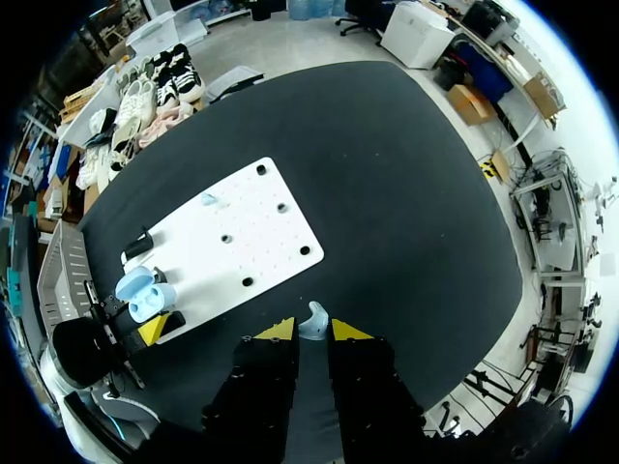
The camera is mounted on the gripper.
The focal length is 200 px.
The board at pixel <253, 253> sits 0.245 metres from the camera.
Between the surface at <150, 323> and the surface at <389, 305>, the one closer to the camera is the surface at <150, 323>.
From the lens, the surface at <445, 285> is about 0.274 metres away.
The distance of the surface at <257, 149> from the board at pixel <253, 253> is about 0.152 metres.
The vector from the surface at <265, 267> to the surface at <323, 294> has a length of 0.081 metres.
